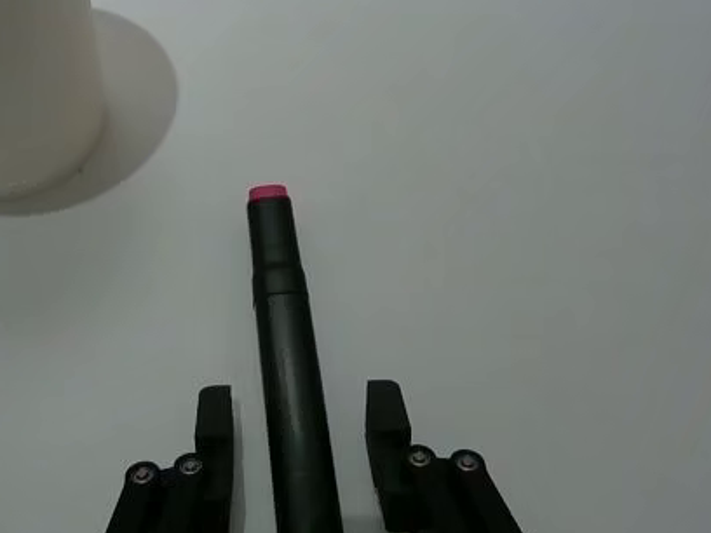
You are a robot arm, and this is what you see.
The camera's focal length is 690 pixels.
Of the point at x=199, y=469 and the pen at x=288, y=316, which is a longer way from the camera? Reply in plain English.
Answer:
The pen at x=288, y=316, by depth.
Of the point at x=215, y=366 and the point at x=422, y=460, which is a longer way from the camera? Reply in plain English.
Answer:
The point at x=215, y=366, by depth.
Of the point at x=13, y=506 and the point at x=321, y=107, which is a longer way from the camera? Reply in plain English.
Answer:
The point at x=321, y=107, by depth.
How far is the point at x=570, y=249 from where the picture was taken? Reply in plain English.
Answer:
Roughly 0.228 m from the viewpoint.
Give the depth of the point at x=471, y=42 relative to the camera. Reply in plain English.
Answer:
Looks like 0.258 m.
